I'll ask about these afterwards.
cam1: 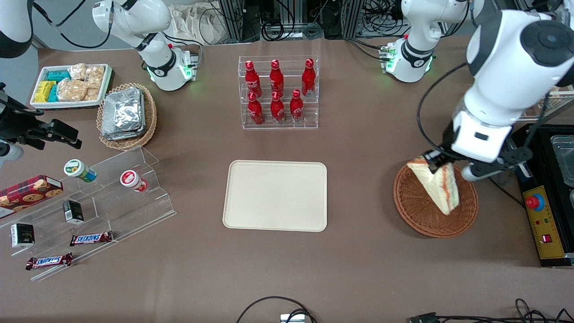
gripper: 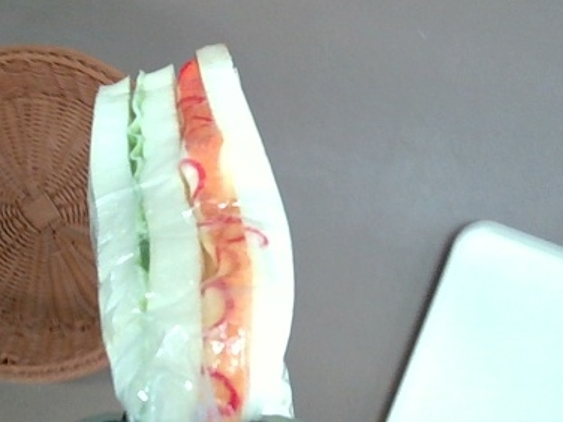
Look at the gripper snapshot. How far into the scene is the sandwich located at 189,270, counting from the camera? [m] 0.145 m.
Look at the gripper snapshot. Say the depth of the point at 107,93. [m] 0.193 m.
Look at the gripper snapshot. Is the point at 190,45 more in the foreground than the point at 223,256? No.
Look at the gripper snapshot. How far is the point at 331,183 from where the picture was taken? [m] 0.564 m.
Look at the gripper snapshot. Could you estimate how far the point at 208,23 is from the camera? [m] 0.544 m.
